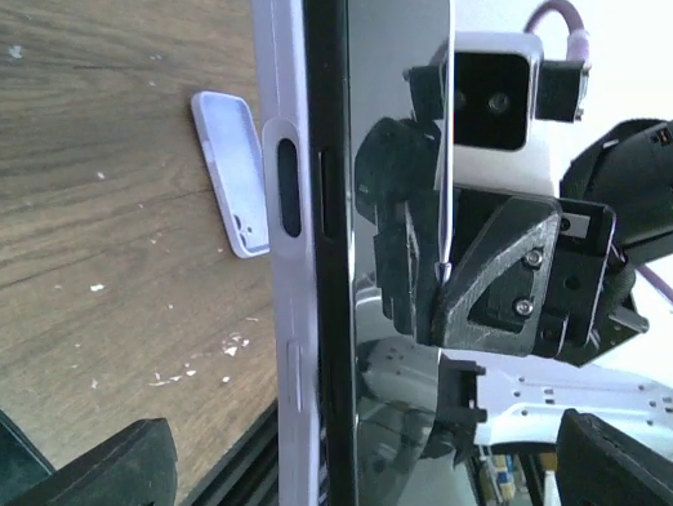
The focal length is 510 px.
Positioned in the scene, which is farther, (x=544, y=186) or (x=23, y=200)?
(x=23, y=200)

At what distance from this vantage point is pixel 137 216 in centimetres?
37.3

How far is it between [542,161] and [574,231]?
0.110ft

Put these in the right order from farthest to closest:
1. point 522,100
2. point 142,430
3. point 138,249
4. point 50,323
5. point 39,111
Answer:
point 138,249, point 39,111, point 50,323, point 522,100, point 142,430

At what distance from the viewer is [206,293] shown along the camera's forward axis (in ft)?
1.364

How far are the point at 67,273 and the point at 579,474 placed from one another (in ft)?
1.024

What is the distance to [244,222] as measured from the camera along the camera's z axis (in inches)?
18.63

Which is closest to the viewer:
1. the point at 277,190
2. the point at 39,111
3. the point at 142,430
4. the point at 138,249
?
the point at 142,430

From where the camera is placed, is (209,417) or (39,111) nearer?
(39,111)

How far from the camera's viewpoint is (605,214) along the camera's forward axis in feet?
0.679

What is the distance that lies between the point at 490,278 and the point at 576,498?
9.5cm

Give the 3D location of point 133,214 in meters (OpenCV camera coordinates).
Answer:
(-0.145, -0.027, 0.369)

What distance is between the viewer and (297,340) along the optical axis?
0.383ft

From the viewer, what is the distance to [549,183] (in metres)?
0.215

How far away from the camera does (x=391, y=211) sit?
0.126m

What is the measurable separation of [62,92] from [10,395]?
0.194 m

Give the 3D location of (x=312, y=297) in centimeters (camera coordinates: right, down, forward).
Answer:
(-0.5, 1.0, 11.2)

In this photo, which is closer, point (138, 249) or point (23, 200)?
point (23, 200)

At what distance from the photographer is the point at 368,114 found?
0.108 metres

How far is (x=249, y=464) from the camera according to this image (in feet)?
1.363

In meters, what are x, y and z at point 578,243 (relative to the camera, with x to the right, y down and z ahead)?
(0.106, -0.004, 0.216)

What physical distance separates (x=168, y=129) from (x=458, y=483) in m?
0.708

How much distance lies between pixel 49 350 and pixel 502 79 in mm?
279
